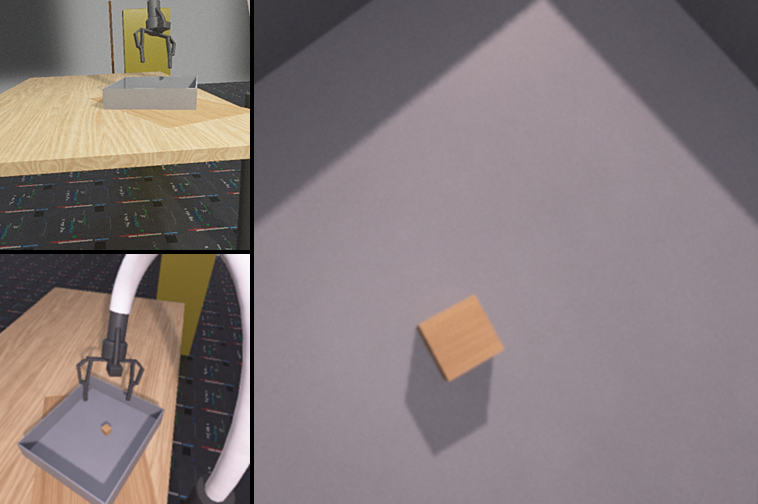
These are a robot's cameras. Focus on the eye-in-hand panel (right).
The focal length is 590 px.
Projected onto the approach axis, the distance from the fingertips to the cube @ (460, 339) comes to 9 centimeters.
